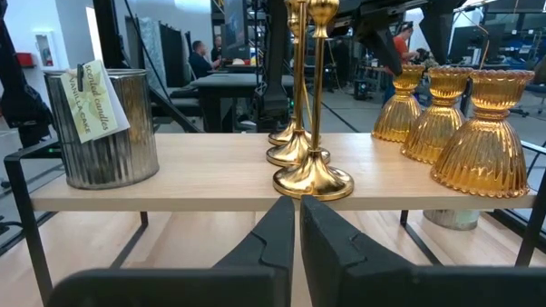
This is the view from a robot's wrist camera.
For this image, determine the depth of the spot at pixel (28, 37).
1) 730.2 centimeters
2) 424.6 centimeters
2
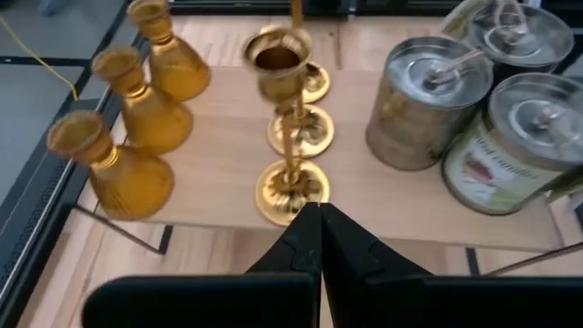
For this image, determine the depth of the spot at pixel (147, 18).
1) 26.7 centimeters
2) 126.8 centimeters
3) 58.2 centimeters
1
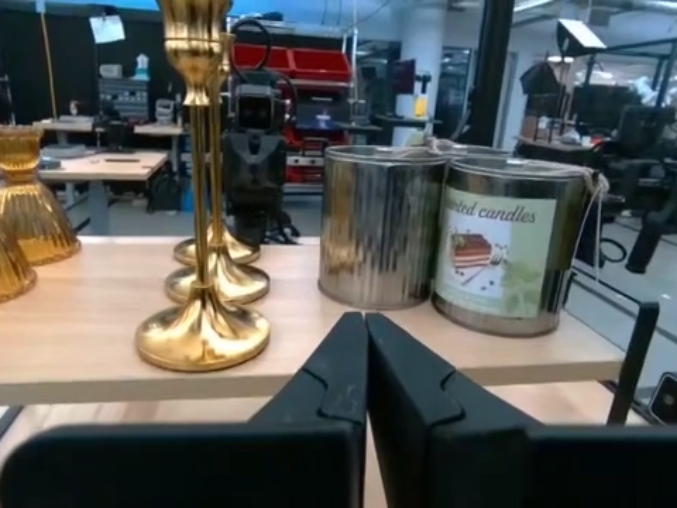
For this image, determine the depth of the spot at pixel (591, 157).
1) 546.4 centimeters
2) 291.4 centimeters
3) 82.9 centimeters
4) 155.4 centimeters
3
